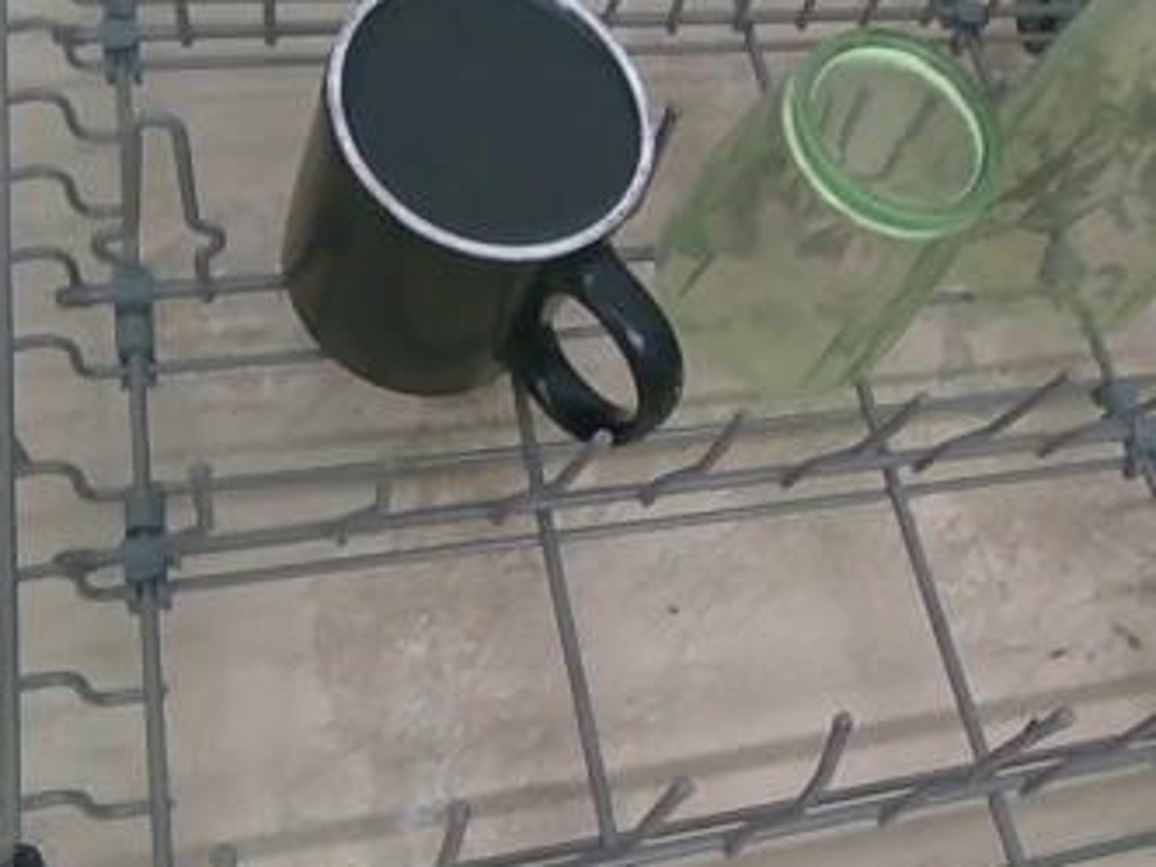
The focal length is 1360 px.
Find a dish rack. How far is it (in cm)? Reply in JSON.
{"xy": [109, 231], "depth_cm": 38.2}
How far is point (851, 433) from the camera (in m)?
0.465
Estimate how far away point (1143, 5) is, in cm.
35.7
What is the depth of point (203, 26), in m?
0.462
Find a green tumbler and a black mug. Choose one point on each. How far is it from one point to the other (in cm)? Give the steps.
Green tumbler: at (823, 224), depth: about 35.6 cm
Black mug: at (482, 144), depth: about 32.2 cm
Difference across the image: about 8.5 cm
Depth difference = 35.6 - 32.2 = 3.4 cm
Total distance = sqrt(difference across the image^2 + depth difference^2) = sqrt(8.5^2 + 3.4^2) = 9.2 cm
